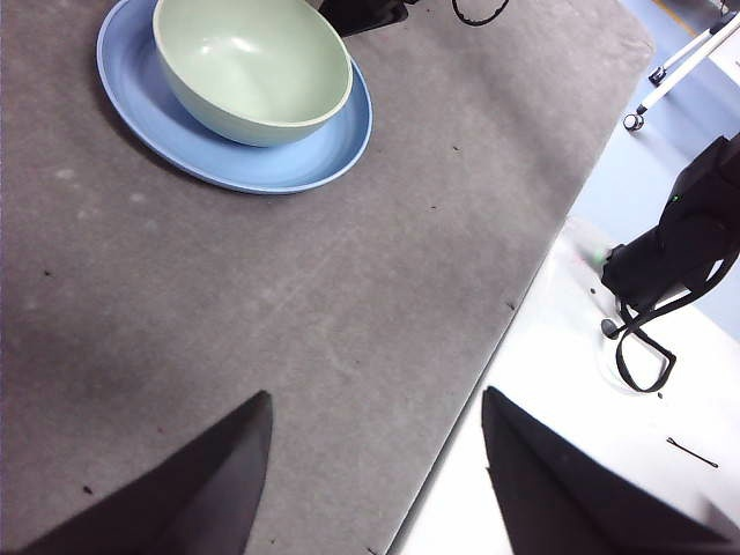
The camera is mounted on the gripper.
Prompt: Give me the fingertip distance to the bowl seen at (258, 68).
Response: 38.0 centimetres

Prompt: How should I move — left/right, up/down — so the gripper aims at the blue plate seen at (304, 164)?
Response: 5.8 centimetres to the left and 1.1 centimetres up

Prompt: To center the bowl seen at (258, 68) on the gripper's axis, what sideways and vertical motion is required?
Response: 9.9 centimetres to the left and 8.1 centimetres up

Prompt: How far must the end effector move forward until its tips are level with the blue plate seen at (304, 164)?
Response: 30.4 centimetres

